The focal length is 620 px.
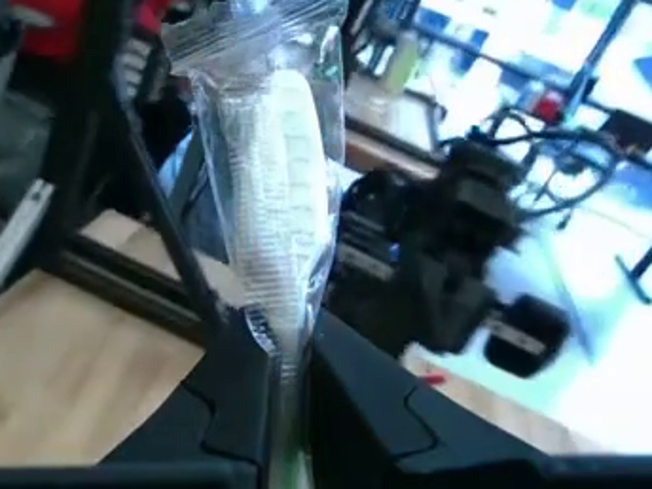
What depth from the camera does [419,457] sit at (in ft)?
0.202

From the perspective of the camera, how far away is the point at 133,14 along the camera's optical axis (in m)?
0.559

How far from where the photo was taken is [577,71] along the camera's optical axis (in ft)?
13.621

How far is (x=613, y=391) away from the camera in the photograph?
2730mm

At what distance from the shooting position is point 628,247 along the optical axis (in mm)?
4331

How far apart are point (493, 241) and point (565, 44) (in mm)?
4070

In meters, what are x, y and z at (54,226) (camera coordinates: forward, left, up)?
(0.633, 0.294, 0.019)

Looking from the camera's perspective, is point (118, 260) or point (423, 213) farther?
point (118, 260)

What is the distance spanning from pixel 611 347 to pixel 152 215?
2.901 m

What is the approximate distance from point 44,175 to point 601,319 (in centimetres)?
319.8

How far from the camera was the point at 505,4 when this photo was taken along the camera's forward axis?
12.982 ft

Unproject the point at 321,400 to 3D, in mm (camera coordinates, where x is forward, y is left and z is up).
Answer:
(86, 1, -21)

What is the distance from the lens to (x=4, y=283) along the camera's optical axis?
23.74 inches

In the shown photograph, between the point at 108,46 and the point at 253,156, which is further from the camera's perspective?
the point at 108,46

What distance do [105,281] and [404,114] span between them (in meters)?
1.441

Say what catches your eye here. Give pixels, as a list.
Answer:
- clear wrapper [268, 124]

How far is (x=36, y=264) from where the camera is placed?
0.646m

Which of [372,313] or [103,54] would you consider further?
[103,54]
